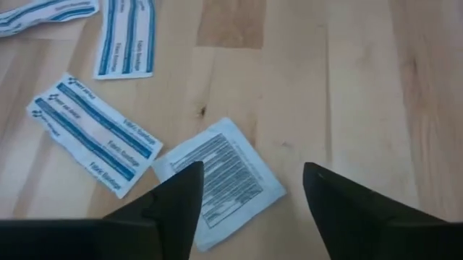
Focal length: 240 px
The true width of the small white packet @ <111, 146> is three centimetres.
The small white packet @ <111, 146> has a depth from the camera of fourteen centimetres.
